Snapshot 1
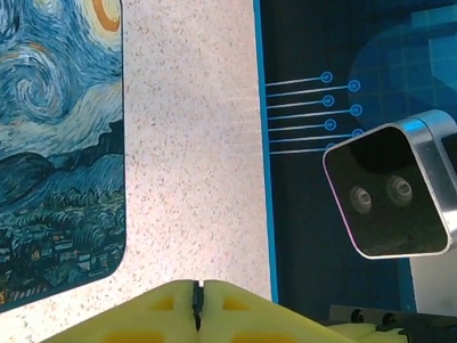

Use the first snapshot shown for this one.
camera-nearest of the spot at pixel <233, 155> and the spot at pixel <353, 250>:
The spot at pixel <233, 155>.
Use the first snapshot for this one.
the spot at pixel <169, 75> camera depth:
39 centimetres.
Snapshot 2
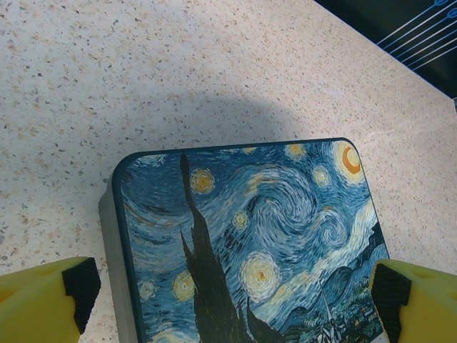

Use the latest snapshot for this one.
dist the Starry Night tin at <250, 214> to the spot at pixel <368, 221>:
10 centimetres.
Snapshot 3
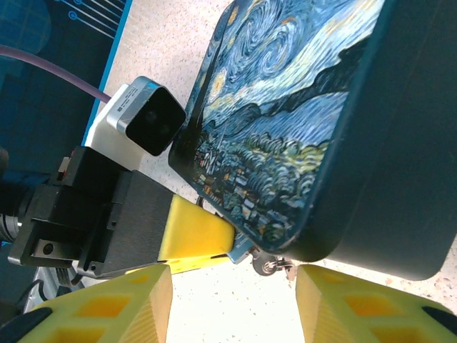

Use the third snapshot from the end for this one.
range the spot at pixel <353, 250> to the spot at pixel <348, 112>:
20 centimetres.
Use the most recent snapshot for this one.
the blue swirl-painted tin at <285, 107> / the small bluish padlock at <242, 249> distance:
8 centimetres.
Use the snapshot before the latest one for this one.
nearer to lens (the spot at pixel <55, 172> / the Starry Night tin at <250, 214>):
The Starry Night tin at <250, 214>.
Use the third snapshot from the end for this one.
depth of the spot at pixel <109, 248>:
18 centimetres.
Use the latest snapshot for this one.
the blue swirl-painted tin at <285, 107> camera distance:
10 centimetres.
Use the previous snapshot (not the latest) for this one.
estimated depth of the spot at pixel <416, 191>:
39 centimetres.
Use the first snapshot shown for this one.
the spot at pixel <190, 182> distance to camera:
42 centimetres.
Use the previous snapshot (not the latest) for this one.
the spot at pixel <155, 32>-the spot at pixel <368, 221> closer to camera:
The spot at pixel <368, 221>.
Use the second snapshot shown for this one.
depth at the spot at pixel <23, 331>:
6 centimetres.
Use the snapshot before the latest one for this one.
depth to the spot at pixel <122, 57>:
21 centimetres.
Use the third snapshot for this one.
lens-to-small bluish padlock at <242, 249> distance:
15 centimetres.
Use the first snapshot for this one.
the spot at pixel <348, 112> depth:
68 centimetres.
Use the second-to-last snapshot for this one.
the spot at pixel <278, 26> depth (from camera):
32 centimetres.
